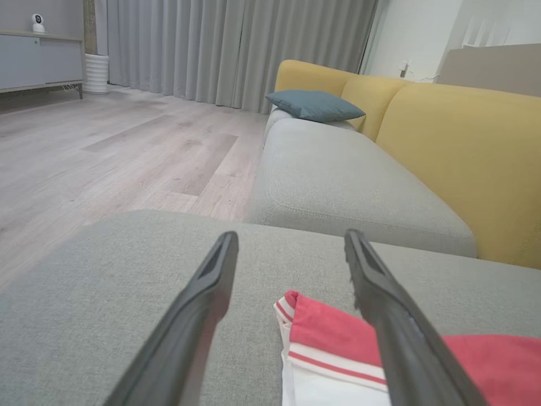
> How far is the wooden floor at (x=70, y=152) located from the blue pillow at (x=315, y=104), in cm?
Around 136.5 centimeters
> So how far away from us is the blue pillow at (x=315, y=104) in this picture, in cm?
Around 164.7 centimeters
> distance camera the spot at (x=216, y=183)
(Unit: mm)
Around 1442 millimeters
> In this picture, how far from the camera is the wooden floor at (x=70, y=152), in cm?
Around 150.0 centimeters
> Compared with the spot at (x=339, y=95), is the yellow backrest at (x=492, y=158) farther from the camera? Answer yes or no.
No
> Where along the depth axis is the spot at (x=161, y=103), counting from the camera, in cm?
Around 309.8 centimeters
